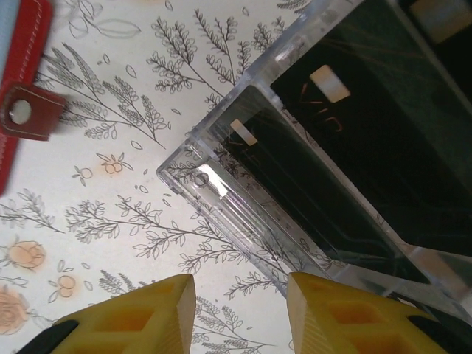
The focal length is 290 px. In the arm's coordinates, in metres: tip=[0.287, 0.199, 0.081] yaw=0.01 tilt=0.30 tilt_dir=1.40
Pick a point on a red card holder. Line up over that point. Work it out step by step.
Red card holder: at (30, 108)
Where the gripper would land: (233, 224)
Gap right in the picture ≈ -0.083 m
Gap up in the picture ≈ 0.062 m
Picture right, in the arm's axes = (cos(yaw), sin(yaw)) = (cos(0.01), sin(0.01)) = (1.000, 0.010)
Picture up, in the arm's axes = (-sin(yaw), cos(yaw)) = (-0.010, 1.000)
Move = gap right × picture right + gap up × picture up = -0.083 × (1.000, 0.010) + 0.062 × (-0.010, 1.000) = (-0.084, 0.061) m
Goal = tip + move = (0.287, 0.199) + (-0.084, 0.061) = (0.203, 0.260) m
Distance to move = √((-0.084)² + 0.061²) = 0.104 m
Lined up before moving (within 0.02 m)? 0.104 ≥ 0.02, so no
